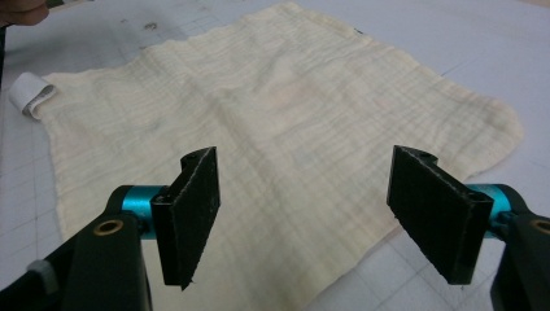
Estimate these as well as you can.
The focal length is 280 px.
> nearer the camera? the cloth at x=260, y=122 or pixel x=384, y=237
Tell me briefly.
Pixel x=384, y=237 is in front.
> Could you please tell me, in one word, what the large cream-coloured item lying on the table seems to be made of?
Fabric
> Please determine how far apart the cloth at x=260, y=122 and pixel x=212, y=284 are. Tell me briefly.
It's about 4.6 in.
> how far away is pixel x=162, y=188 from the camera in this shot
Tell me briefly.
About 3.2 in from the camera.
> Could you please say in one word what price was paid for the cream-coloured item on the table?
Unknown
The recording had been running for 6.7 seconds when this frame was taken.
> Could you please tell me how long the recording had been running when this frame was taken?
The recording had been running for 6.7 seconds.
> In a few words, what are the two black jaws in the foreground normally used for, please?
Gripping and holding objects
